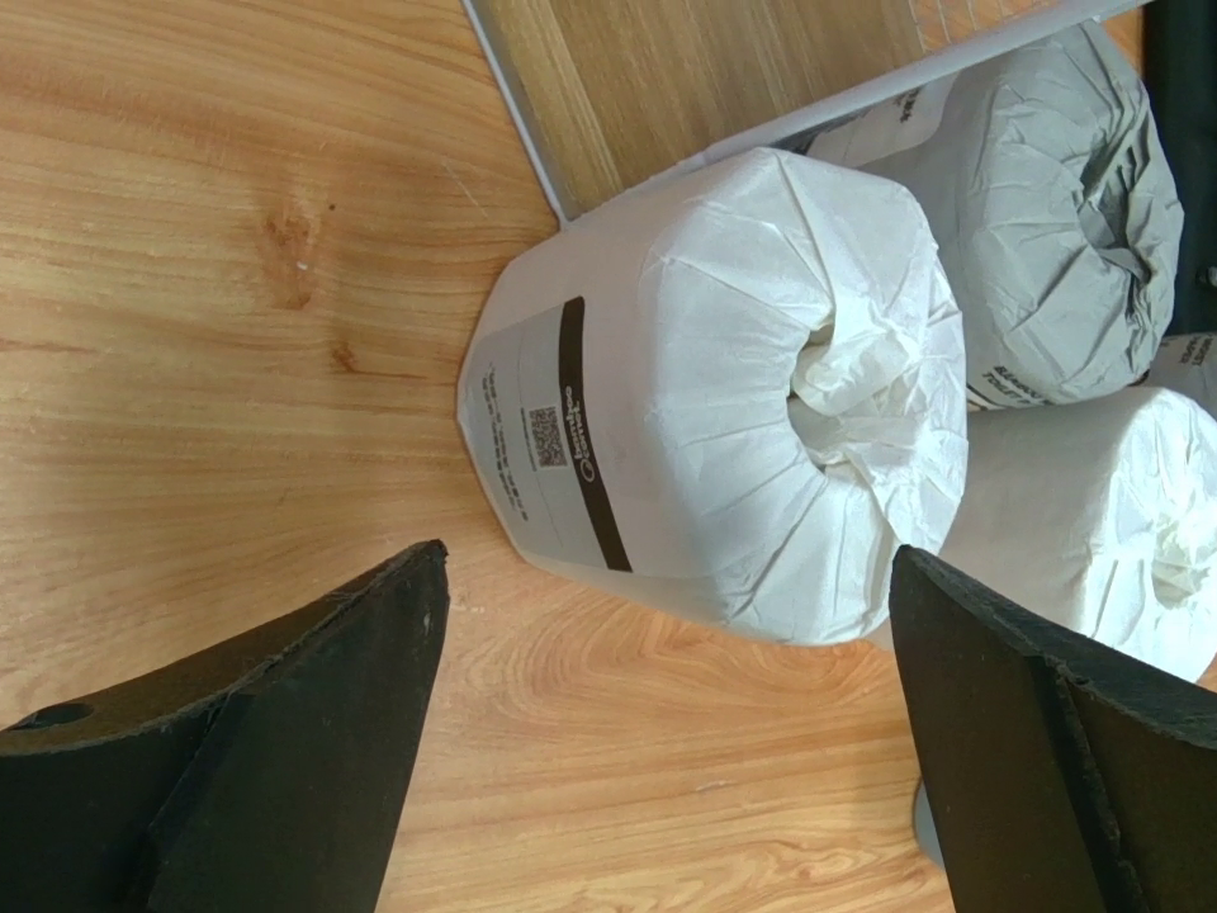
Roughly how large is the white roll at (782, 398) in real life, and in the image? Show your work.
True size ≈ 13.2 cm
Opposite edges: (485, 310), (965, 452)
Apparent size = √((965 - 485)² + (452 - 310)²) = 501 px
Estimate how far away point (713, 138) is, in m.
0.283
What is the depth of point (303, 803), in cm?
9.1
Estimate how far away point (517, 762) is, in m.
0.259
